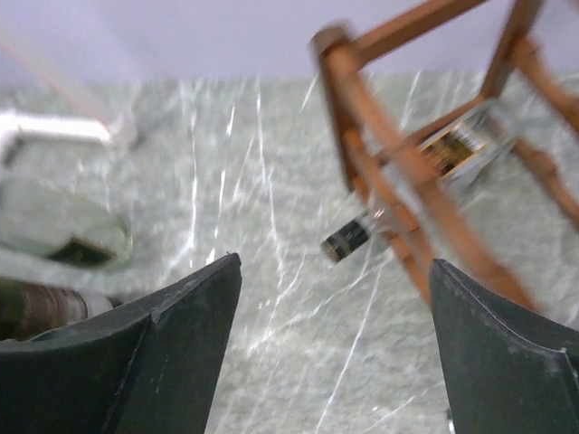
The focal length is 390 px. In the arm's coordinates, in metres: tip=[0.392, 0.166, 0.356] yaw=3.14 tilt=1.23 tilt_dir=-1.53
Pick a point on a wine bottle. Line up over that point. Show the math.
Wine bottle: pixel (28, 217)
Where the gripper would land: (379, 331)
Offset right in the image ≈ -0.324 m
Offset up in the image ≈ 0.094 m
Image right, in the arm's axes = (cos(yaw), sin(yaw)) = (cos(3.14), sin(3.14)) = (-1.000, 0.002)
Image up, in the arm's axes = (-sin(yaw), cos(yaw)) = (-0.002, -1.000)
Move = offset right × image right + offset up × image up = -0.324 × (-1.000, 0.002) + 0.094 × (-0.002, -1.000) = (0.324, -0.095) m
Goal = tip + move = (0.392, 0.166) + (0.324, -0.095) = (0.716, 0.071) m
Distance to move = √(0.324² + (-0.095)²) = 0.338 m
Lined up before moving (within 0.02 m)? 0.338 ≥ 0.02, so no
